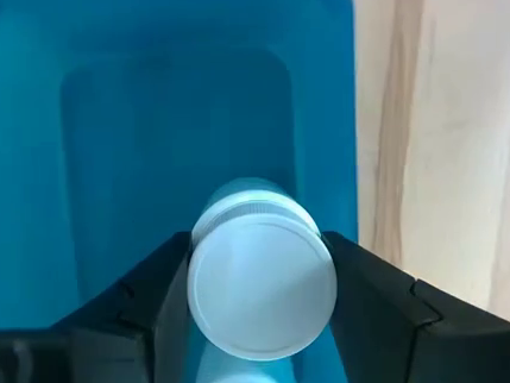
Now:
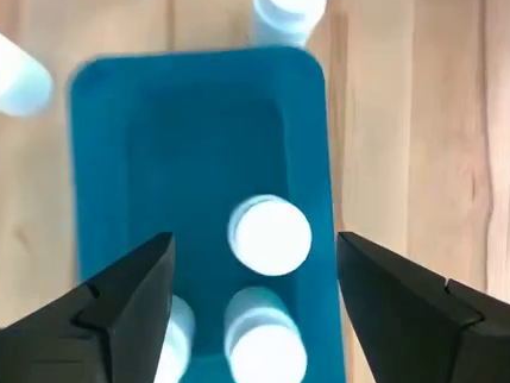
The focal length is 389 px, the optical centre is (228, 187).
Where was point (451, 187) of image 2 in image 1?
out of view
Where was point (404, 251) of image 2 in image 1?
[492, 276]
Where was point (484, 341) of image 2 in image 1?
on the gripper
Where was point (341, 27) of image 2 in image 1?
out of view
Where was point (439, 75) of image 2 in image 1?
out of view
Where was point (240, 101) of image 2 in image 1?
[256, 51]
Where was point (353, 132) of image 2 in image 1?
[426, 99]
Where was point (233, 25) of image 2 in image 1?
out of view
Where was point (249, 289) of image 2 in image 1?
hidden
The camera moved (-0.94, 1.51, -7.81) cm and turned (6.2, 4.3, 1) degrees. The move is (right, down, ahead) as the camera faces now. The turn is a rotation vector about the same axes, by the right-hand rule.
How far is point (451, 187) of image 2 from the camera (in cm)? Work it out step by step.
Same point in image 1: out of view, so can't triangulate
Estimated depth ≈ 25.6 cm
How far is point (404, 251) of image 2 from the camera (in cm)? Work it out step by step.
Same point in image 1: (492, 276)
Lens distortion: small
Corrected for the turn = (492, 276) rotated by (-6.2, -4.3, -1) degrees = (460, 312)
Parallax in y = 312 - 251 = 61 px
Pixels from centre = 312 - 187 = 125 px
Depth = (focal length × move down - pixels from centre × move ahead) / parallax = (389 × 1.51 - 125 × (-7.81)) / 61 = (587.39 - (-976.25)) / 61 = 1563.64 / 61 = 25.6 cm
